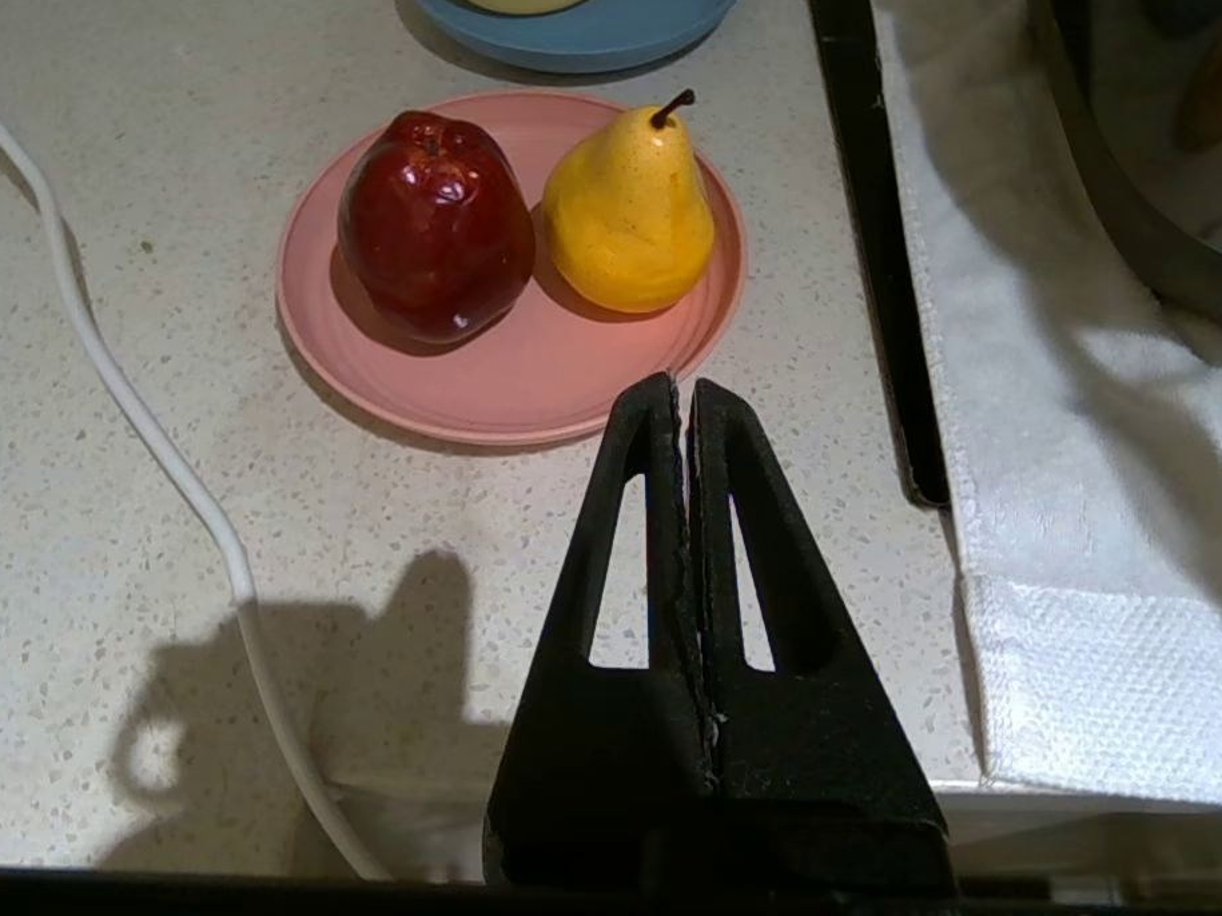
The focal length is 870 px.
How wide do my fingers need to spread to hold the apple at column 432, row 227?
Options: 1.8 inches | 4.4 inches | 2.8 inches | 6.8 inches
2.8 inches
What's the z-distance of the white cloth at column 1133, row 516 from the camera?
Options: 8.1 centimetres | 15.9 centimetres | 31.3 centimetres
31.3 centimetres
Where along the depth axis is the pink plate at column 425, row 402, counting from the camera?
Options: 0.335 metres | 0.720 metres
0.335 metres
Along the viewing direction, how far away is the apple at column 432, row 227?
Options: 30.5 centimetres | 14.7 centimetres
30.5 centimetres
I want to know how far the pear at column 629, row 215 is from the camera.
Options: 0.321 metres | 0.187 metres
0.321 metres
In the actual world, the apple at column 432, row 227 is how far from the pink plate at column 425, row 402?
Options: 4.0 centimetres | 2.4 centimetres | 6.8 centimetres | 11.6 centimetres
6.8 centimetres
